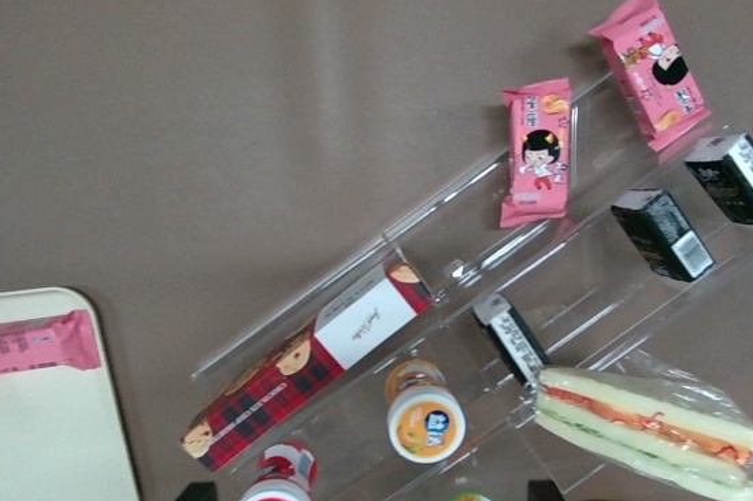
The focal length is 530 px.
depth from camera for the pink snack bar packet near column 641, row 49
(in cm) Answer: 43.5
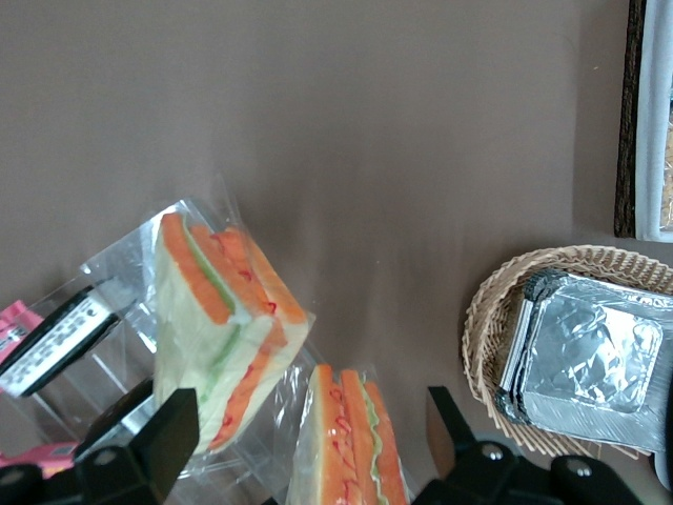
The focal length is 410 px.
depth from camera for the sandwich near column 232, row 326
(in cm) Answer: 15.6
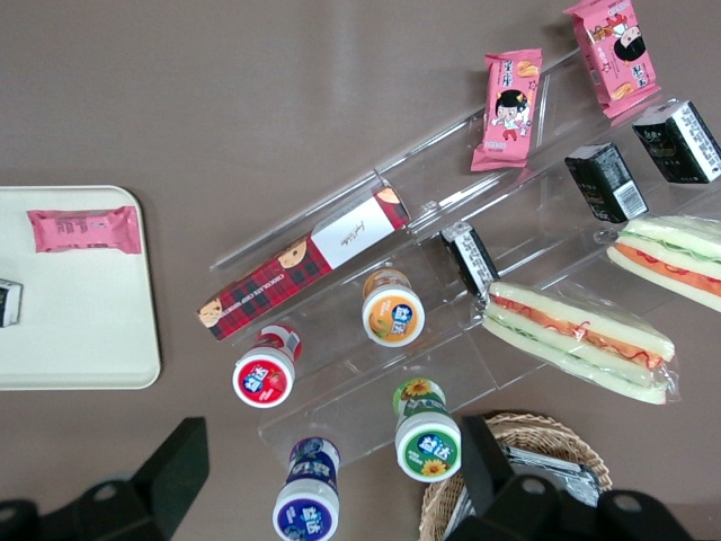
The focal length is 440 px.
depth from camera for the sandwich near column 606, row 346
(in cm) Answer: 32.8
